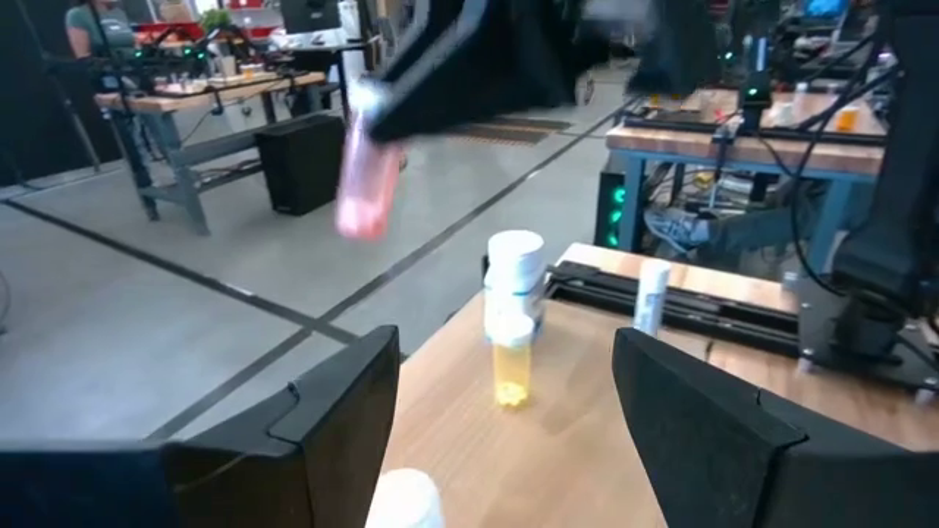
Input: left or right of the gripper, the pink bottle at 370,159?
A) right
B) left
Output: B
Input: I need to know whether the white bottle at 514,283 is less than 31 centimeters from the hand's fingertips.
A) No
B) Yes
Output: B
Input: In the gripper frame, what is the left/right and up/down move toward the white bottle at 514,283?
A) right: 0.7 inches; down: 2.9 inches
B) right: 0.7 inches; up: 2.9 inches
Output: A
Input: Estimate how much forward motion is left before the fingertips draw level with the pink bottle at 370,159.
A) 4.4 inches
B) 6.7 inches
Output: A
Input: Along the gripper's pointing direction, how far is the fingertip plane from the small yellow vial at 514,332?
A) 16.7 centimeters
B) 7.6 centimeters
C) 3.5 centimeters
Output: A
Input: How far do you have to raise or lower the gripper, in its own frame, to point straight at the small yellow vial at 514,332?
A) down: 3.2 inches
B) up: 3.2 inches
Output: A
